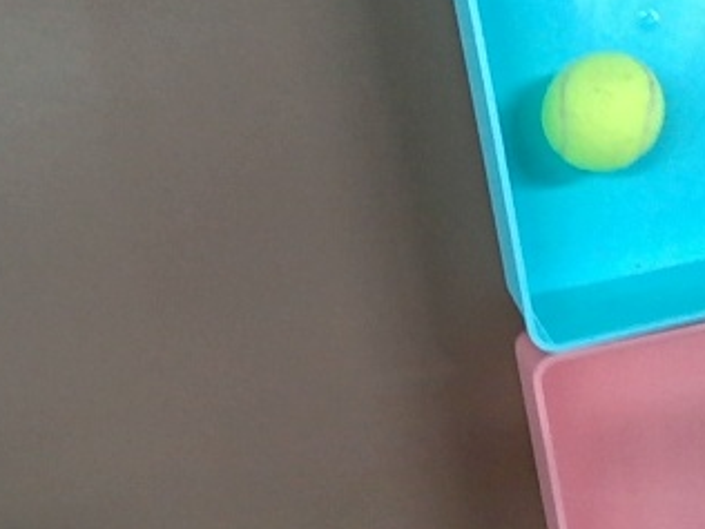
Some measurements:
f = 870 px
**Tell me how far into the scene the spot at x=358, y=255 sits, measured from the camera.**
0.543 meters, roughly.

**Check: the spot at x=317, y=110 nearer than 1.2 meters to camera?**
Yes

